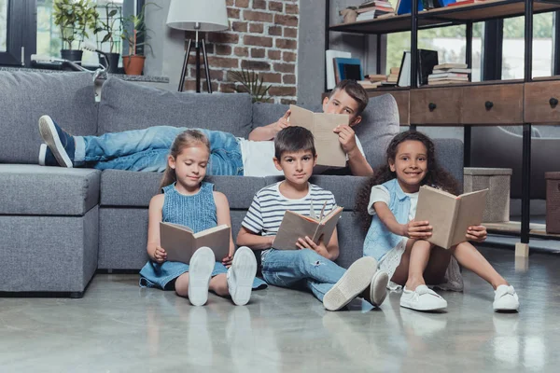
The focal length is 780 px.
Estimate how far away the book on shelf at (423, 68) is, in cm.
478.1
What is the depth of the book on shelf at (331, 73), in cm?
541.0
